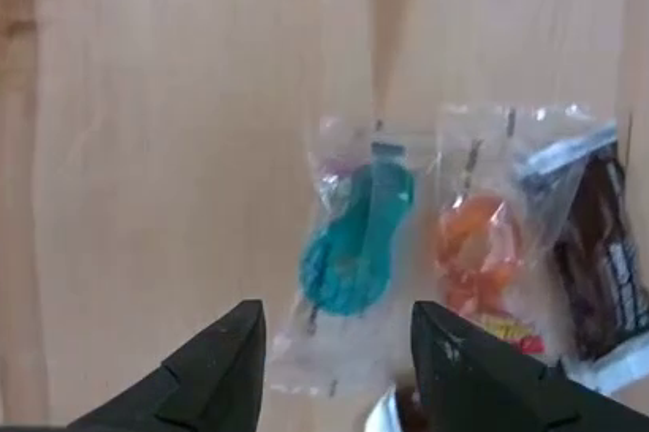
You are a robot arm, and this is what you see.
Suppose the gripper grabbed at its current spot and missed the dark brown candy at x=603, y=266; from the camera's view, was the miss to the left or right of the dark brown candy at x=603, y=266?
left
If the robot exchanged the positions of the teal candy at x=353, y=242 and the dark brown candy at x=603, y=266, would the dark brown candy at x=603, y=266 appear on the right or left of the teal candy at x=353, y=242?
left
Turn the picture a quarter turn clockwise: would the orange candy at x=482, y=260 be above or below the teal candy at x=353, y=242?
below
